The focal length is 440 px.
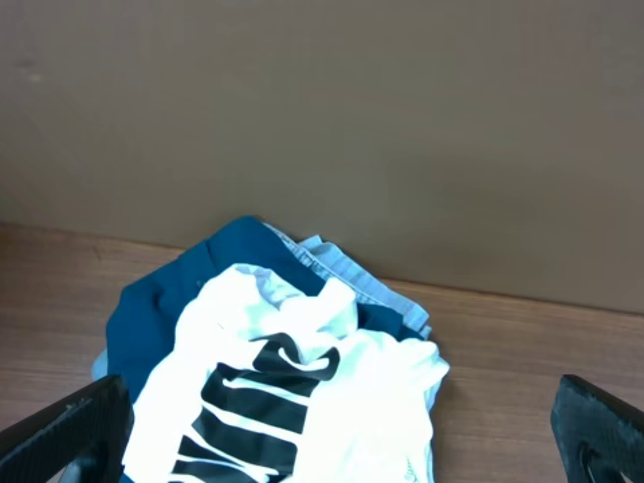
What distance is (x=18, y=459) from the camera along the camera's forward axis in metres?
0.066

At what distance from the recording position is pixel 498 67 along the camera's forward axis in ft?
0.940

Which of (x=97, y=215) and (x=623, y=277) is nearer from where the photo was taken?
(x=623, y=277)

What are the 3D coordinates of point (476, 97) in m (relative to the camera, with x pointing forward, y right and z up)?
(0.308, 0.112, 0.104)

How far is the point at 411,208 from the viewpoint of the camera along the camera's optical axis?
1.393 feet

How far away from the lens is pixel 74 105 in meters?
0.383

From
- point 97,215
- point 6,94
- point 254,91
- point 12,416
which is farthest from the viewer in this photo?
point 97,215

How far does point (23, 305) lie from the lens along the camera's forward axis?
1.684ft

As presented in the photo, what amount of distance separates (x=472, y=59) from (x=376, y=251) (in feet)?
0.833

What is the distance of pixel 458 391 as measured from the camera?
46.3cm

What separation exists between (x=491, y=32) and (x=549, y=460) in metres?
0.405

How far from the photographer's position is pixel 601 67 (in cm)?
27.4

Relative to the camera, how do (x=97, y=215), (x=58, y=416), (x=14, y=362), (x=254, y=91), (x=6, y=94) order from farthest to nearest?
(x=97, y=215) → (x=14, y=362) → (x=6, y=94) → (x=254, y=91) → (x=58, y=416)

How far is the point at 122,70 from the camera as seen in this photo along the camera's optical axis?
1.127 feet

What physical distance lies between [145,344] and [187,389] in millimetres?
80

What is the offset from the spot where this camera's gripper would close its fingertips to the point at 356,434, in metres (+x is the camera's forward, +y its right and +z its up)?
(0.242, 0.023, -0.116)

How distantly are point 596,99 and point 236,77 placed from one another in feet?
0.853

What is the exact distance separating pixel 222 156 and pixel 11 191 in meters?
0.282

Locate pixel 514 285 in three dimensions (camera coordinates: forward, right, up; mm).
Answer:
(512, 233, -53)

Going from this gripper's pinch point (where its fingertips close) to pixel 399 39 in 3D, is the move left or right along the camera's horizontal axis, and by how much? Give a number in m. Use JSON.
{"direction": "right", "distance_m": 0.047}

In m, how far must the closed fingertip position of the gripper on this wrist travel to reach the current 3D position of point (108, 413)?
0.047

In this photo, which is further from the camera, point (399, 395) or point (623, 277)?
point (623, 277)

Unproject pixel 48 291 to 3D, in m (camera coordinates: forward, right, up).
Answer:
(0.524, -0.319, -0.059)

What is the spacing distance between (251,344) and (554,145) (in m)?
0.277

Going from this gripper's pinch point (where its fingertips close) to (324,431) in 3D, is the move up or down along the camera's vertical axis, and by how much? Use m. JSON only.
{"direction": "down", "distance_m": 0.110}

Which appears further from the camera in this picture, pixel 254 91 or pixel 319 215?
pixel 319 215

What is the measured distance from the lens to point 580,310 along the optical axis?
0.523 m
